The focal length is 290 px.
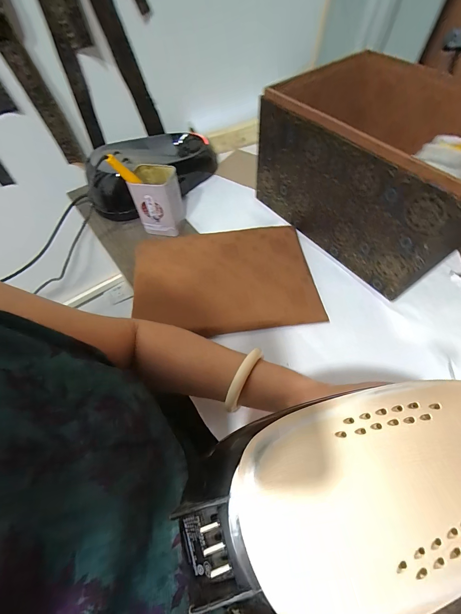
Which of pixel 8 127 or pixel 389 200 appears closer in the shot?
pixel 389 200

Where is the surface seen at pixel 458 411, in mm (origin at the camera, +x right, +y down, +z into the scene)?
(143, 65, 179)

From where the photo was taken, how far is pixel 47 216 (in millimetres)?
611

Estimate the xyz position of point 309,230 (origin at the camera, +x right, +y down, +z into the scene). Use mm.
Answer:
(148, -142, 531)

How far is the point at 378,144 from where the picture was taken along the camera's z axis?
35.6 centimetres

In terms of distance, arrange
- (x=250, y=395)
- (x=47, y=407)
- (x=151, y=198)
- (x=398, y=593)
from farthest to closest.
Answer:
(x=151, y=198) > (x=250, y=395) > (x=47, y=407) > (x=398, y=593)

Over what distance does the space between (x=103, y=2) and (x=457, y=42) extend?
0.544 meters

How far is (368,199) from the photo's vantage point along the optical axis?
0.410 metres

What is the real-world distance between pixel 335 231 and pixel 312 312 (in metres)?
0.151

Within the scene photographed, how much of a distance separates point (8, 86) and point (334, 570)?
0.710 meters

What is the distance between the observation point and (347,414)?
180 millimetres

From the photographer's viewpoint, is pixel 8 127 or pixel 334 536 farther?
pixel 8 127

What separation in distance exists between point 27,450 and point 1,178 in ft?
1.934

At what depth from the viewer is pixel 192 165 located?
594 mm

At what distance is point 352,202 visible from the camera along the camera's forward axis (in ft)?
1.424

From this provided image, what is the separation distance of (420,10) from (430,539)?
3.139 ft

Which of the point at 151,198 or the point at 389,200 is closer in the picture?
the point at 389,200

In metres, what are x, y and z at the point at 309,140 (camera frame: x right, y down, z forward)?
(0.120, -0.251, 0.431)

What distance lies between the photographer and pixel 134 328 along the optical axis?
1.126 feet

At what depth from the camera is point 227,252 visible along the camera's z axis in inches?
20.34

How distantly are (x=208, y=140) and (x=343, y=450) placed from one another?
2.043 feet

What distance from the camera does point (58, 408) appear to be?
0.629ft

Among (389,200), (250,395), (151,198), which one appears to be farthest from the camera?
(151,198)
